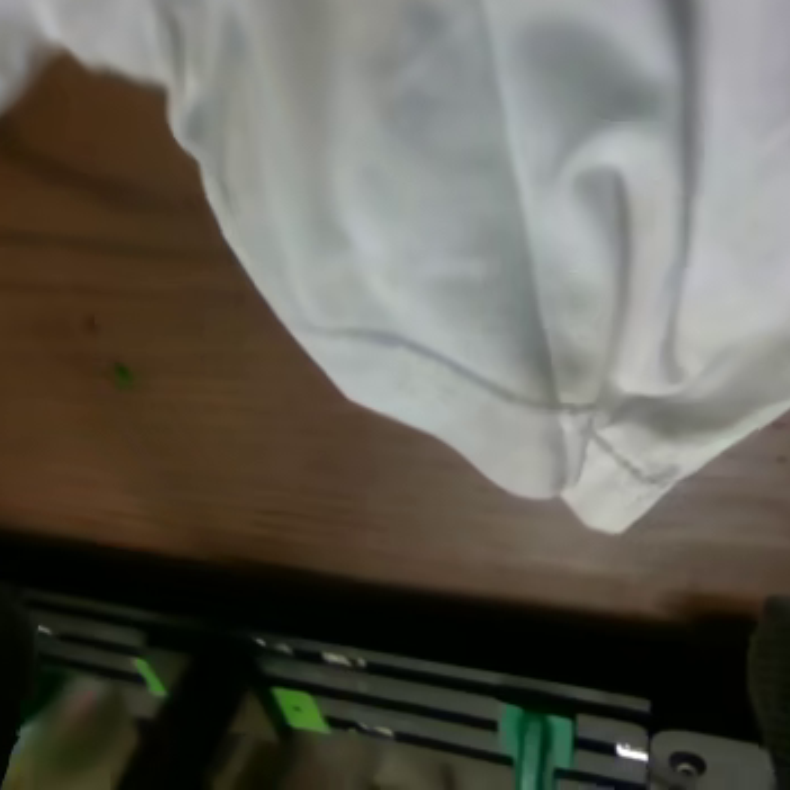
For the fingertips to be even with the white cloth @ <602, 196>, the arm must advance 5.9 centimetres.
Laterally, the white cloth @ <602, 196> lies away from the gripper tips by 3.7 centimetres to the right.
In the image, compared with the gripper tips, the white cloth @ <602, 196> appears higher.
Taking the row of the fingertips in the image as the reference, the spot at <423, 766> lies below it.
